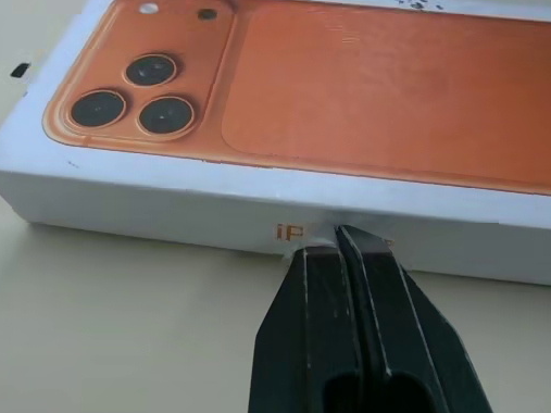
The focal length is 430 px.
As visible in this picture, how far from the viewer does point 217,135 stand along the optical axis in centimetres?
11.3

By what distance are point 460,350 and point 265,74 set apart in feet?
0.301

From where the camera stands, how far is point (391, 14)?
0.139m

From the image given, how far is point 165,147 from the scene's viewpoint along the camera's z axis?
11.2 cm

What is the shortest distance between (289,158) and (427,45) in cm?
6.2

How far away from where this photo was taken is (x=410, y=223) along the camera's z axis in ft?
0.325

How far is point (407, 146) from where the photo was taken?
0.108 metres

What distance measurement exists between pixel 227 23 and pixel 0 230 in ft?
0.322

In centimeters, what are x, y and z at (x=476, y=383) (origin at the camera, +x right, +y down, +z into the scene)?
(2.8, 2.4, 5.7)

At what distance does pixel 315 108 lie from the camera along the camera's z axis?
116mm

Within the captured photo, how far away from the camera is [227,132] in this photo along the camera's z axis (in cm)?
11.3

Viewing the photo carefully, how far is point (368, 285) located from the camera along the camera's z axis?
0.222 feet

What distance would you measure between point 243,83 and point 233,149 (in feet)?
0.081

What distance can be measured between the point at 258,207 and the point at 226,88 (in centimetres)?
3.9

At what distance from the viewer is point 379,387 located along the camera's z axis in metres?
0.057

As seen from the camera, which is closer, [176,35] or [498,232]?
[498,232]

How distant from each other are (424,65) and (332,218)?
0.194 ft

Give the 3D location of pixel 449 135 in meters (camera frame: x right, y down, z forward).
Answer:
(0.045, -0.019, 0.110)

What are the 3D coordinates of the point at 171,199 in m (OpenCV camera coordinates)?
(-0.026, -0.002, 0.109)
